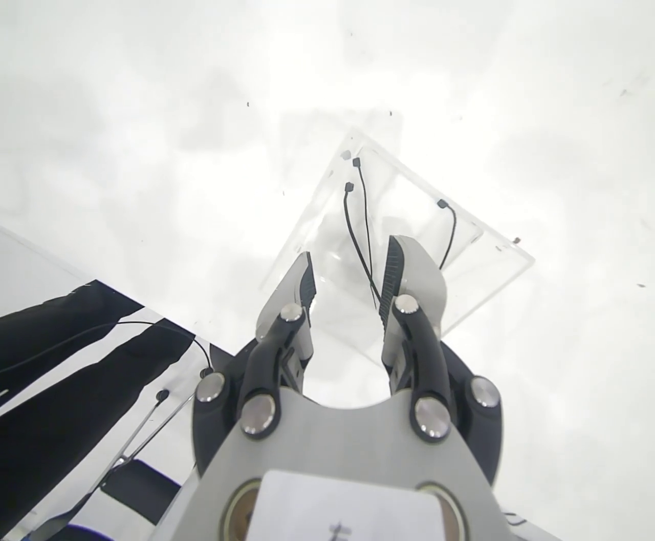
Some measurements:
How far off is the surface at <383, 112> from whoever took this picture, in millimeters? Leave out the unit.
116
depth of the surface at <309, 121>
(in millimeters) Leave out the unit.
123
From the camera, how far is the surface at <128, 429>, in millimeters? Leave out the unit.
1626
